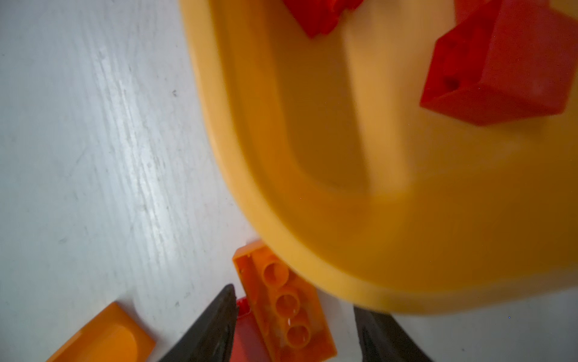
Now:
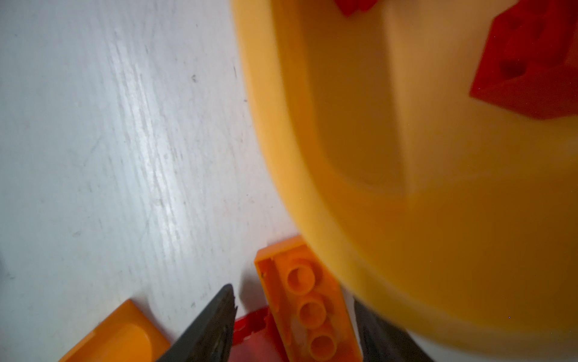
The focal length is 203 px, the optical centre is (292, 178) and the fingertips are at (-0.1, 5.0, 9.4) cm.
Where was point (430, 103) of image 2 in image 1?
[387, 113]
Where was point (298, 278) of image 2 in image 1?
[274, 272]
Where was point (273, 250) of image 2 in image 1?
[250, 248]
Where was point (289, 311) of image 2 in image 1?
[266, 304]
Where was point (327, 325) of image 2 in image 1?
[302, 315]
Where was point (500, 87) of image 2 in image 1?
[442, 98]
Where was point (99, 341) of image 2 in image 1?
[86, 341]
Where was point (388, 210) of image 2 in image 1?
[353, 208]
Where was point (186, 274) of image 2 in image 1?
[170, 275]
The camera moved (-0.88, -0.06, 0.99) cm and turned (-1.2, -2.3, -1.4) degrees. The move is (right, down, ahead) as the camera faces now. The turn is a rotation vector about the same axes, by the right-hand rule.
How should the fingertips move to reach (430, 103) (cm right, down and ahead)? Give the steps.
Same point in image 1: (387, 113)
Lens distortion: small
With the camera's turn undone = (387, 113) rotated by (1.2, 2.3, 1.4) degrees = (400, 109)
Parallax in x = 400 − 430 = -30 px
Pixels from centre = 400 − 292 = 108 px
Depth = (focal length × move right − pixels from centre × move ahead) / parallax = (203 × (-0.88) − 108 × 0.99) / (-30) = (-178.64 − 106.92) / (-30) = -285.56 / (-30) = 9.5 cm
Right of the camera ≈ 6.5 cm
Down from the camera ≈ -3.3 cm
From the fingertips = (right, down, depth) − fingertips = (6.5, -3.3, 9.5) − (-0.1, 5.0, 9.4) = (6.6, -8.3, 0.1) cm
Would the fingertips close on that exact spot? no
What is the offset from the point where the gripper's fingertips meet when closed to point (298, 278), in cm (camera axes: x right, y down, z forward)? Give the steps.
Same point in image 1: (274, 272)
Lens distortion: small
With the camera's turn undone = (274, 272) rotated by (1.2, 2.3, 1.4) degrees = (280, 266)
Parallax in x = 280 − 298 = -18 px
Pixels from centre = 280 − 292 = -12 px
Depth = (focal length × move right − pixels from centre × move ahead) / parallax = (203 × (-0.88) − (-12) × 0.99) / (-18) = (-178.64 − (-11.88)) / (-18) = -166.76 / (-18) = 9.3 cm
Right of the camera ≈ 0.3 cm
Down from the camera ≈ 4.3 cm
From the fingertips = (right, down, depth) − fingertips = (0.3, 4.3, 9.3) − (-0.1, 5.0, 9.4) = (0.4, -0.7, -0.1) cm
Would the fingertips close on that exact spot? yes
